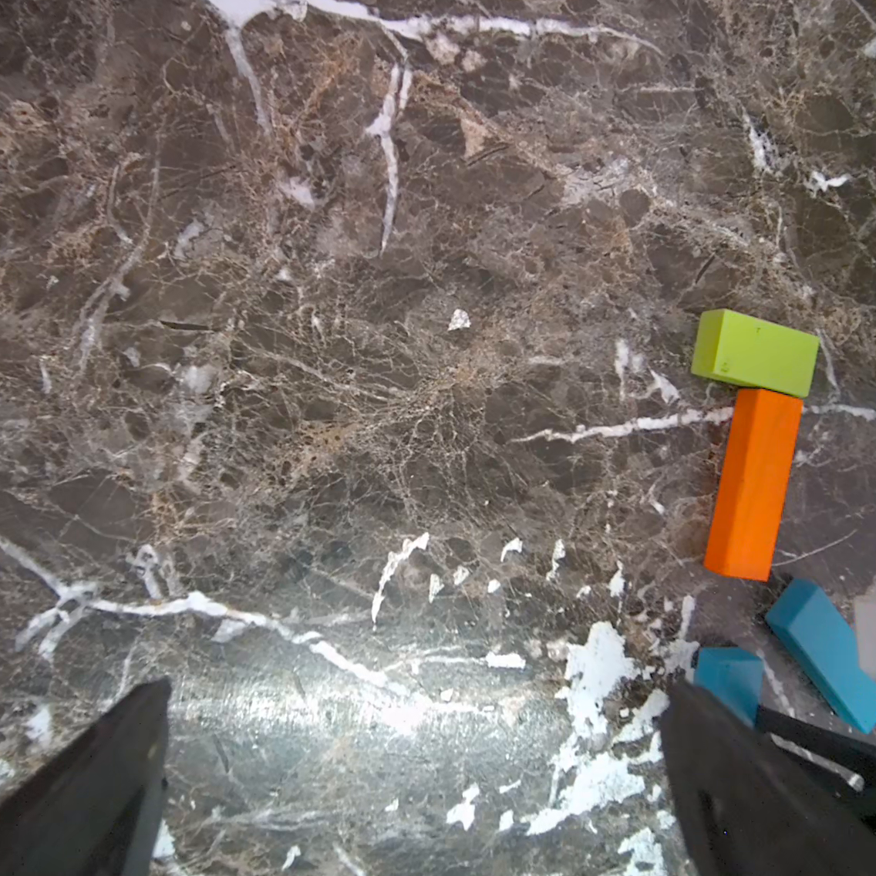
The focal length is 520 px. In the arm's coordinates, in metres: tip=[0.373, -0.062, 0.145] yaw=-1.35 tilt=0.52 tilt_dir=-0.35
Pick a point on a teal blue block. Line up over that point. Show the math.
Teal blue block: at (729, 670)
Where the gripper would land: (327, 537)
Offset right in the image ≈ 0.200 m
Offset up in the image ≈ -0.075 m
Image right, in the arm's axes = (cos(yaw), sin(yaw)) = (cos(-1.35), sin(-1.35)) = (0.219, -0.976)
Image up, in the arm's axes = (-sin(yaw), cos(yaw)) = (0.976, 0.219)
Move = offset right * image right + offset up * image up = 0.200 * (0.219, -0.976) + (-0.075) * (0.976, 0.219) = (-0.029, -0.212) m
Target = tip + move = (0.373, -0.062) + (-0.029, -0.212) = (0.344, -0.274) m
Length of the move = sqrt((-0.029)^2 + (-0.212)^2) = 0.214 m
Lined up before moving (within 0.02 m)? 0.214 >= 0.02, so no
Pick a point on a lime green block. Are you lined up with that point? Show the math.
Lime green block: at (750, 352)
Where the gripper would land: (327, 537)
Offset right in the image ≈ 0.203 m
Offset up in the image ≈ 0.075 m
Image right, in the arm's axes = (cos(yaw), sin(yaw)) = (cos(-1.35), sin(-1.35)) = (0.219, -0.976)
Image up, in the arm's axes = (-sin(yaw), cos(yaw)) = (0.976, 0.219)
Move = offset right * image right + offset up * image up = 0.203 * (0.219, -0.976) + 0.075 * (0.976, 0.219) = (0.118, -0.182) m
Target = tip + move = (0.373, -0.062) + (0.118, -0.182) = (0.491, -0.244) m
Length of the move = sqrt(0.118^2 + (-0.182)^2) = 0.217 m
Lined up (within 0.02 m)? 0.217 >= 0.02, so no
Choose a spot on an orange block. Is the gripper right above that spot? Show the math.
Orange block: at (766, 416)
Where the gripper would land: (327, 537)
Offset right in the image ≈ 0.214 m
Offset up in the image ≈ 0.046 m
Image right, in the arm's axes = (cos(yaw), sin(yaw)) = (cos(-1.35), sin(-1.35)) = (0.219, -0.976)
Image up, in the arm's axes = (-sin(yaw), cos(yaw)) = (0.976, 0.219)
Move = offset right * image right + offset up * image up = 0.214 * (0.219, -0.976) + 0.046 * (0.976, 0.219) = (0.092, -0.199) m
Target = tip + move = (0.373, -0.062) + (0.092, -0.199) = (0.465, -0.261) m
Length of the move = sqrt(0.092^2 + (-0.199)^2) = 0.219 m
Lined up (within 0.02 m)? 0.219 >= 0.02, so no
